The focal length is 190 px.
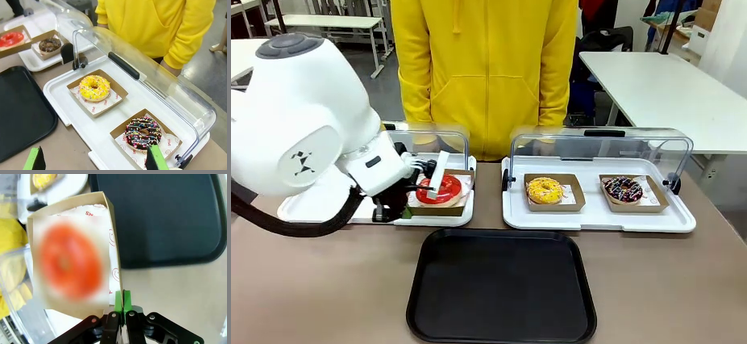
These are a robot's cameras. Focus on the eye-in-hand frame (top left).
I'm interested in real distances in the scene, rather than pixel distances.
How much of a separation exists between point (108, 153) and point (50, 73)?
0.384 m

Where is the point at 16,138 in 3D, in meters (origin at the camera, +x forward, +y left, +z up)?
(0.500, 0.281, -0.155)

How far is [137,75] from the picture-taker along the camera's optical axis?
39.4 cm

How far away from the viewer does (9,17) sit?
2.407 m

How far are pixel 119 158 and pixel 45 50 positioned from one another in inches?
20.42

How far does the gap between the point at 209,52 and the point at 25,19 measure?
195.3cm

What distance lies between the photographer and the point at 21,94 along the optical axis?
611 mm

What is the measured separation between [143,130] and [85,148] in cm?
15.7

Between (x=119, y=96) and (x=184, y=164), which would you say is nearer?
(x=184, y=164)

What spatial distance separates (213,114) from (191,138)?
0.129m

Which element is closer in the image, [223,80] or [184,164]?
[184,164]

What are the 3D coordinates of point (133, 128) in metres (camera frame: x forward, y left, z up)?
(0.490, -0.053, -0.111)

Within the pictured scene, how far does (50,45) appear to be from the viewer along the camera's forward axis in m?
0.764

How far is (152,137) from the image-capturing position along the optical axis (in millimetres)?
463

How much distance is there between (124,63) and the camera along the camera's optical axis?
1.353ft

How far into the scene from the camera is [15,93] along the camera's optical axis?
61.1cm

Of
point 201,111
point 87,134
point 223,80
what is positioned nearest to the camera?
point 201,111

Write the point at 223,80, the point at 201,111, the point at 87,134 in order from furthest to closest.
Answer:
the point at 223,80, the point at 87,134, the point at 201,111

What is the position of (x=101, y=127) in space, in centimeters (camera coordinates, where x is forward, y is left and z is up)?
(52.3, 3.4, -11.7)

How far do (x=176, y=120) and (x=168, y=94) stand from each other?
0.176m

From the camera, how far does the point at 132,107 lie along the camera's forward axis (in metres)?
0.563

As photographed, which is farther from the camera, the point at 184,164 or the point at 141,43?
the point at 141,43

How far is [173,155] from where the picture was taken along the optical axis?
0.448 metres
